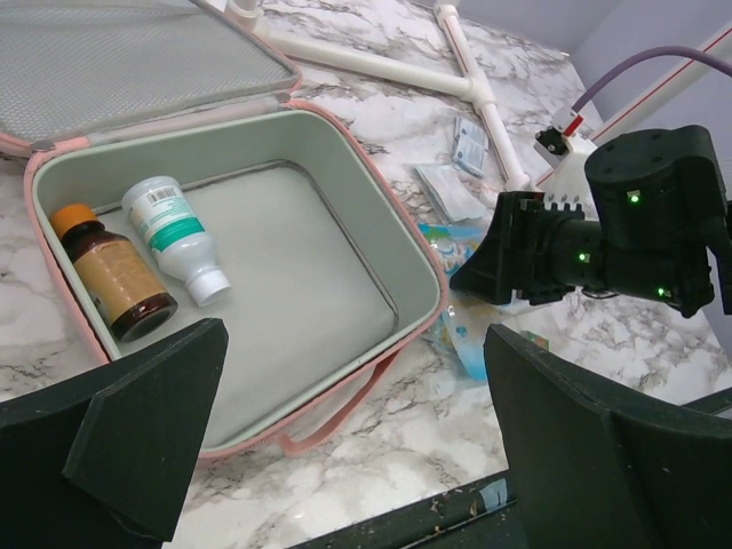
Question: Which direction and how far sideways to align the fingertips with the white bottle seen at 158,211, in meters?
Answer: left: 0.149 m

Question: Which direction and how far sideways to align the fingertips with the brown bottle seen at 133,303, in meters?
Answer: left: 0.150 m

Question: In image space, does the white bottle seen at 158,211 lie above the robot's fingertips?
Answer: yes

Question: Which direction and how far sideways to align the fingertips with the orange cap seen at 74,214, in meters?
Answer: left: 0.199 m

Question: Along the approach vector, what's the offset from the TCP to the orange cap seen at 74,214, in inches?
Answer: 6.0 in

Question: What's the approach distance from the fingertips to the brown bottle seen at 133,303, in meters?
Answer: 0.096 m

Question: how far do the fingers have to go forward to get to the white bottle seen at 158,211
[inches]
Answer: 6.6 in

